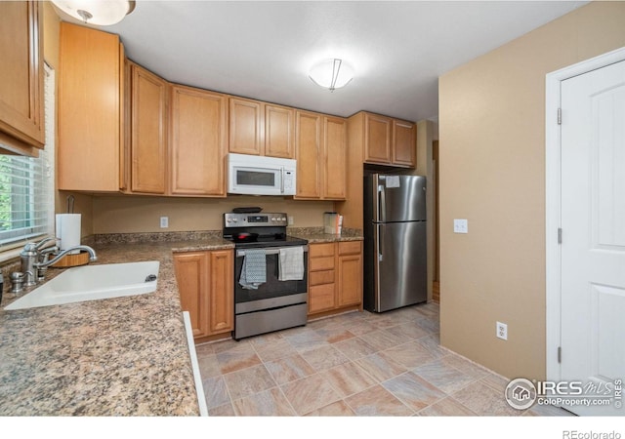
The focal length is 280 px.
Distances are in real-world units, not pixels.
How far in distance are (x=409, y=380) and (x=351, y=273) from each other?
1406 millimetres

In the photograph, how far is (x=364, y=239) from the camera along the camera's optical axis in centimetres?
333

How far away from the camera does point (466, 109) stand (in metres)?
2.19

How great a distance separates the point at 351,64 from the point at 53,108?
80.4 inches

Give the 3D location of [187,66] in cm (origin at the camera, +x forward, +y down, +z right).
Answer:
(229, -126, -103)

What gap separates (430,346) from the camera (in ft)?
7.98

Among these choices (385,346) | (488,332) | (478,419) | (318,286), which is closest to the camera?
(478,419)

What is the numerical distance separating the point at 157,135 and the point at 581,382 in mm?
3458

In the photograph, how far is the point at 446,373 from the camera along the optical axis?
204 cm

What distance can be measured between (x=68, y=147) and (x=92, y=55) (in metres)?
0.63

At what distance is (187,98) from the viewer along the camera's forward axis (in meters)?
2.61

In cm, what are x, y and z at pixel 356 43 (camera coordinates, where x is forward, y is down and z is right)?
(192, -122, 31)

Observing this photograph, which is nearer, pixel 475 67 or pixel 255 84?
pixel 475 67

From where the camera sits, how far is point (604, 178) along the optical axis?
4.98ft

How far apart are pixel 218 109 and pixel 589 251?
3056 mm

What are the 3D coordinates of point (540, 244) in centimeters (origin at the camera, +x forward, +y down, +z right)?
(176, 16, 145)

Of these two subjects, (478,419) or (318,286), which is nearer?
(478,419)

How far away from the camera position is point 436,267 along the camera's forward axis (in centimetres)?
448

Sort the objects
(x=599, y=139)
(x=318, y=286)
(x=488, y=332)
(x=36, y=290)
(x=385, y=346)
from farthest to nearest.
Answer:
1. (x=318, y=286)
2. (x=385, y=346)
3. (x=488, y=332)
4. (x=599, y=139)
5. (x=36, y=290)

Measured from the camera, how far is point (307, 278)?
9.68 ft

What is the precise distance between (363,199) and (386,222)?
397mm

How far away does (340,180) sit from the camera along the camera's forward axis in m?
3.46

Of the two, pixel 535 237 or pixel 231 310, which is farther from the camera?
pixel 231 310
